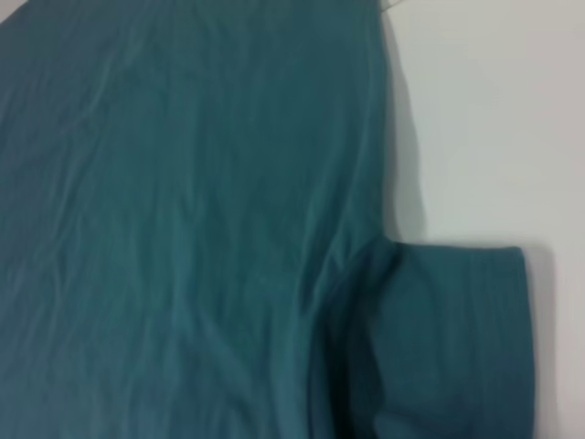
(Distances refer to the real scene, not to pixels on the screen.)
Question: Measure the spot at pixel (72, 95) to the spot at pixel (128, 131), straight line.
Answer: 10.6 centimeters

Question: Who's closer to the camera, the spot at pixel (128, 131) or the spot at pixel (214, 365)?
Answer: The spot at pixel (214, 365)

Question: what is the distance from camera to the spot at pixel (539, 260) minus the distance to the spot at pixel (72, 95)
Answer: -25.9 centimeters

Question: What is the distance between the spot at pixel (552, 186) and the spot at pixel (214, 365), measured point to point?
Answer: 17.5 centimeters

